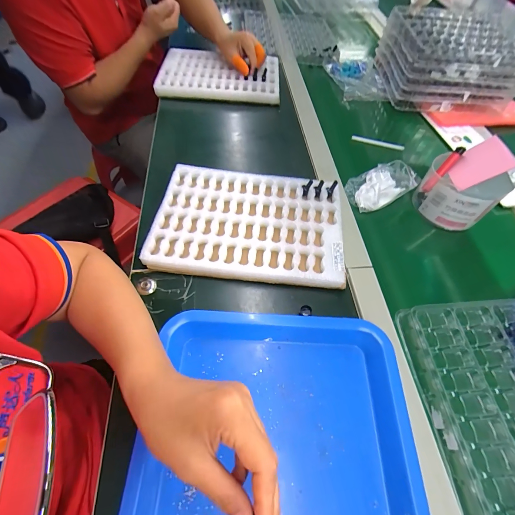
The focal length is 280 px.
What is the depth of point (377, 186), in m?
0.482
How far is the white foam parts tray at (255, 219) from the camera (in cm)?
43.4
